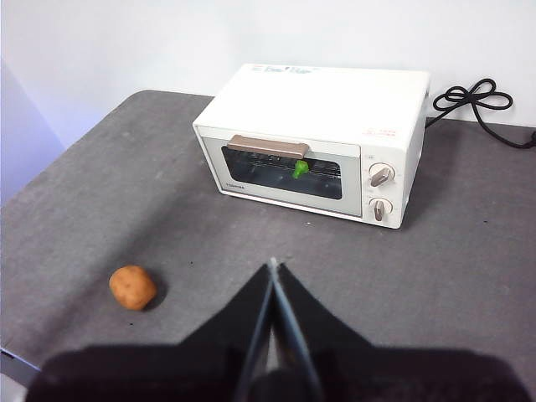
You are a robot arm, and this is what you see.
In a mirrored, selfie-style preview of this shot, which way from the potato is the handle: left or right?
Answer:
Left
To approach the handle from the side facing the potato, do I come in from the left or right, in the camera view?
Answer:
Left
